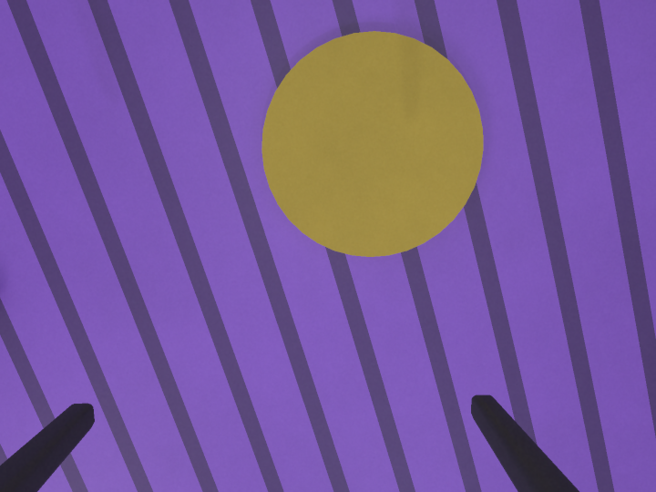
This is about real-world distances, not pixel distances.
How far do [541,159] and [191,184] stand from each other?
14.4cm

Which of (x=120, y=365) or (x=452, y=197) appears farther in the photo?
(x=120, y=365)

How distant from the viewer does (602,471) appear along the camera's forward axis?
23.6cm

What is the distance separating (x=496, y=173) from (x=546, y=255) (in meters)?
0.042

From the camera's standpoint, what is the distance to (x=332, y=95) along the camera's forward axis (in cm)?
19.7

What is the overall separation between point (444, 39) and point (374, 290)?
0.105 metres

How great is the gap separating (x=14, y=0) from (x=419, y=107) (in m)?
0.162

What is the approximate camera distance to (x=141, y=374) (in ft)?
0.747

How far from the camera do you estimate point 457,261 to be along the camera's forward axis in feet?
0.704

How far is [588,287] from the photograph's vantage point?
0.710ft

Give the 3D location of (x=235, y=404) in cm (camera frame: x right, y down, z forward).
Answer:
(-4.2, 7.2, 23.0)

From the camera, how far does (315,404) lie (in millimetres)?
230

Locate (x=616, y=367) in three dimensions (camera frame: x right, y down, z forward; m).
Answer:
(0.129, 0.054, 0.224)

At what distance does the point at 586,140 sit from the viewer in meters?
0.203

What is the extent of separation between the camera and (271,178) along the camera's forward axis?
204 mm

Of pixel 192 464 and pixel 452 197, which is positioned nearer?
pixel 452 197
